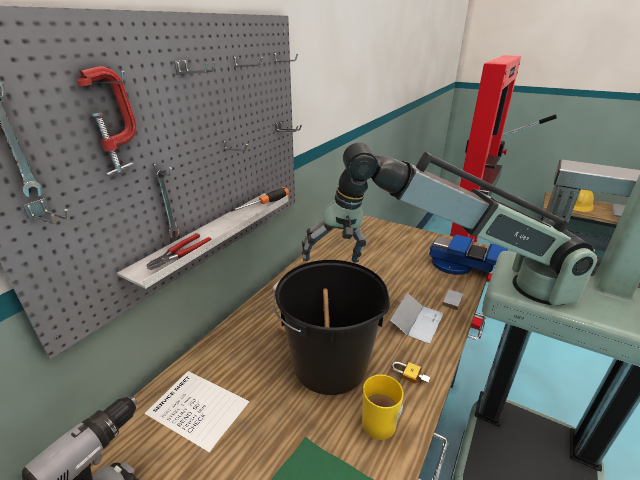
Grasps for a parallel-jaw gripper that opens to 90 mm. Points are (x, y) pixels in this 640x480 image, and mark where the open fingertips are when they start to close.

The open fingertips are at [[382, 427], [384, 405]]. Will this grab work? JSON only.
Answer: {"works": true}

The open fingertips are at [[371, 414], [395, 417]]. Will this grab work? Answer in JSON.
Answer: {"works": false, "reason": "finger_hits_object"}

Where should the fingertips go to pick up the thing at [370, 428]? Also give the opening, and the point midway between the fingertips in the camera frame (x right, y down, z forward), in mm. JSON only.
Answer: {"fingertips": [[360, 406], [401, 415]], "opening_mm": 90, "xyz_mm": [135, 379, 830]}

